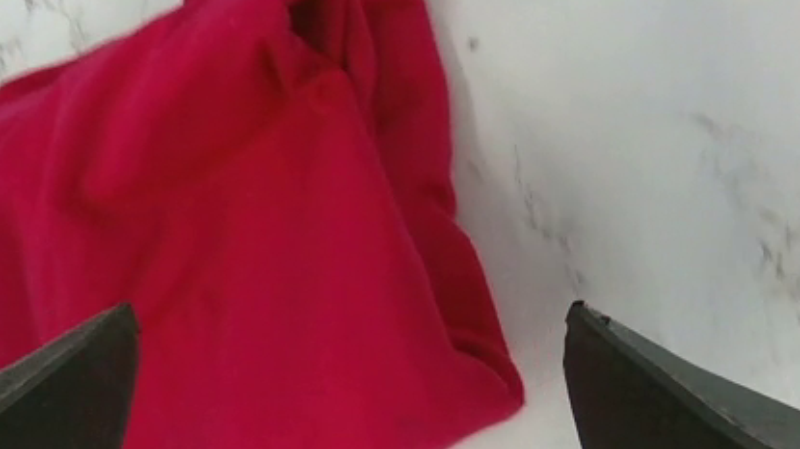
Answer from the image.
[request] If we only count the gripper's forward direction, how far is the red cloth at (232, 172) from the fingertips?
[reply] About 0.103 m.
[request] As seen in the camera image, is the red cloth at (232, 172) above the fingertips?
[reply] Yes.
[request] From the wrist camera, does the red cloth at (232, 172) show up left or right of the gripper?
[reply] Left.
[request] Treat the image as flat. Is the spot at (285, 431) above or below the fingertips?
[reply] Below.
